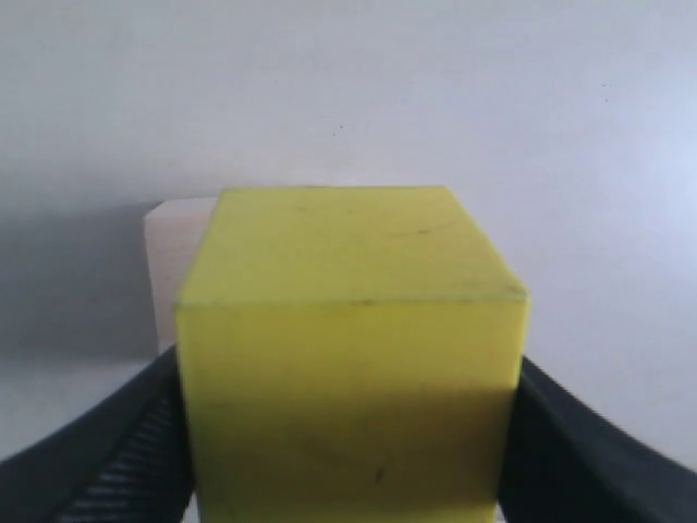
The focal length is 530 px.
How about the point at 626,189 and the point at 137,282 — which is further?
the point at 626,189

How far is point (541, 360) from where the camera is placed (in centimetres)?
30.6

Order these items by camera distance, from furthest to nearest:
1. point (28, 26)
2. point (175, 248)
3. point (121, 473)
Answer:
point (28, 26), point (175, 248), point (121, 473)

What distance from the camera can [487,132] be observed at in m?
0.277

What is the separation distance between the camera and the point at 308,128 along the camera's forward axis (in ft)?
0.837

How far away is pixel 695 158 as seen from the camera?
309 mm

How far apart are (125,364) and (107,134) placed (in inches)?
4.14

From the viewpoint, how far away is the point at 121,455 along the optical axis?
7.3 cm

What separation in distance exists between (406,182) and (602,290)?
0.441ft

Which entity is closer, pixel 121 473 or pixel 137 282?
pixel 121 473

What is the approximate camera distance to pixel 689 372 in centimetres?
33.2

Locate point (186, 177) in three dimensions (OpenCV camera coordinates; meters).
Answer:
(-0.073, -0.027, 0.245)

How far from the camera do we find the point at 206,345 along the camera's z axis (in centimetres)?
8.3

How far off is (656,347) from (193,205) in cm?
28.2

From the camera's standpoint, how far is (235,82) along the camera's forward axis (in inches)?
9.62

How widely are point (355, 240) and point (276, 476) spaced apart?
44 mm

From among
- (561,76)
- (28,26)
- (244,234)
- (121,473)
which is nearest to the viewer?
(121,473)

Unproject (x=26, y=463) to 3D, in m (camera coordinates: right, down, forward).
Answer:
(-0.041, 0.029, 0.069)

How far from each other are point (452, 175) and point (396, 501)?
0.199m

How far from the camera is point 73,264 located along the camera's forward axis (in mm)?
240

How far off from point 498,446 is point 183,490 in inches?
2.33

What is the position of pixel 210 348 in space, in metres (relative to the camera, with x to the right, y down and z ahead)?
(-0.021, 0.017, 0.083)

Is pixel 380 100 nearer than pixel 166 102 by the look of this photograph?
No
